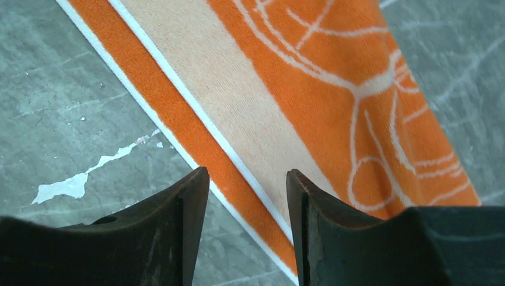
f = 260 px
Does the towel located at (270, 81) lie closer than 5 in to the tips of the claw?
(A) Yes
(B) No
(A) Yes
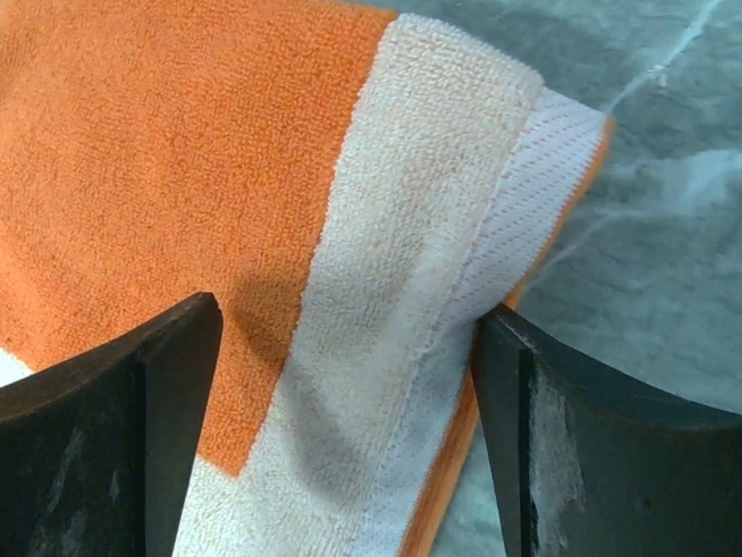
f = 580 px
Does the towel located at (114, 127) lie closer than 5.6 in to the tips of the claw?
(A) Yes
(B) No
(A) Yes
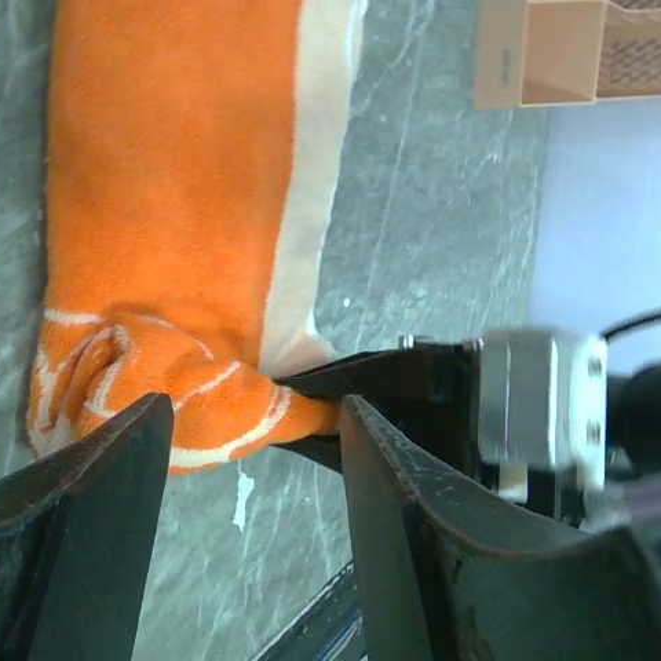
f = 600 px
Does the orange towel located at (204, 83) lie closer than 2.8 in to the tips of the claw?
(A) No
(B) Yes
(A) No
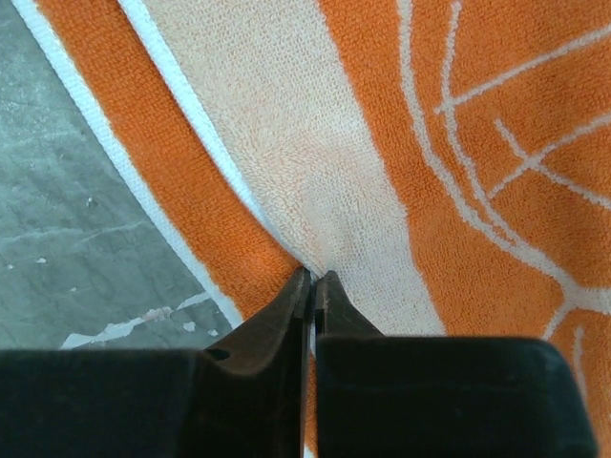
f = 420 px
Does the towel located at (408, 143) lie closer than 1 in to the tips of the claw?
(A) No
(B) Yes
(A) No
